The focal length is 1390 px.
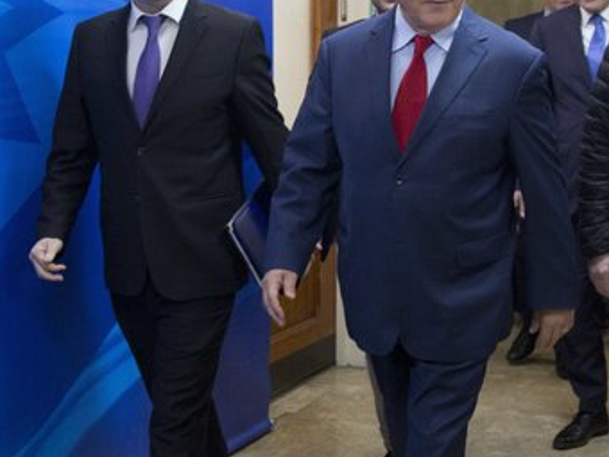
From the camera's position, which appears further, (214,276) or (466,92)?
(214,276)

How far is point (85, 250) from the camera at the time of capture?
4.07 m

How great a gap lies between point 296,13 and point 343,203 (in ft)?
9.31

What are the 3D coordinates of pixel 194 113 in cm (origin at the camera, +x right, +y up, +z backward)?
(-29, 30, -364)

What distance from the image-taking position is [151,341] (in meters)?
3.79

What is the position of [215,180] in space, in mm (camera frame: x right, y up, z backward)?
(-237, 129, -3710)

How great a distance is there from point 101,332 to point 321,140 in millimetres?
1232

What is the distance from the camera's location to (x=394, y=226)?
310 cm

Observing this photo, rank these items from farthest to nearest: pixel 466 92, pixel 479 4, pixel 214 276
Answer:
pixel 479 4, pixel 214 276, pixel 466 92

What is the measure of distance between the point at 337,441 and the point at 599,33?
1819mm

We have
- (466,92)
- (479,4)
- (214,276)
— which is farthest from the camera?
(479,4)

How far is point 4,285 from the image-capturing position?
3.69 m

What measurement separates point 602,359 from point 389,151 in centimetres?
249

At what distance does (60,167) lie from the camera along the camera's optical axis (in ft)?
12.1

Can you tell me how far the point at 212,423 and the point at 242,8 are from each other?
1.63m

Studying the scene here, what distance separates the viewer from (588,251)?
3.66 meters

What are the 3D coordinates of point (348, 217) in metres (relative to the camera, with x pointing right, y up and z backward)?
(0.10, 0.02, -3.19)

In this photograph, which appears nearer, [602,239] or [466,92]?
[466,92]

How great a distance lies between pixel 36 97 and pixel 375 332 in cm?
127

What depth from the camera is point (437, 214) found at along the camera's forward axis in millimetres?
3070

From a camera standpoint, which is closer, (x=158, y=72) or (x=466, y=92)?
(x=466, y=92)

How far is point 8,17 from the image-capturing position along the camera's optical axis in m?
3.69

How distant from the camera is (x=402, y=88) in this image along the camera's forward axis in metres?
3.14
